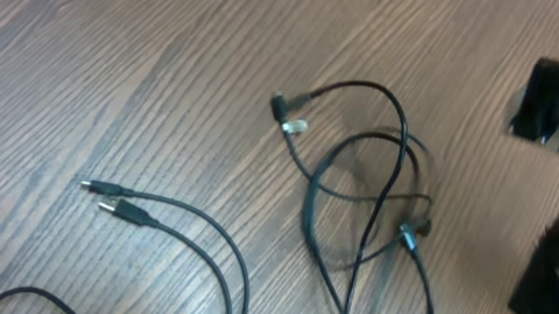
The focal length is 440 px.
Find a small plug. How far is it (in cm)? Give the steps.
Location: (124, 209)
Edges: (104, 202), (159, 224)
Size in the image = √((159 - 104)² + (224 - 202)²) = 59 px
True size ≈ 4.8 cm
Distance from the camera = focal length × true size / size in the image = 440 × 4.8 / 59 = 35.8 cm
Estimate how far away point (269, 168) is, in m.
0.425
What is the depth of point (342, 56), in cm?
47.6
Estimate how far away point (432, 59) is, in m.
0.521
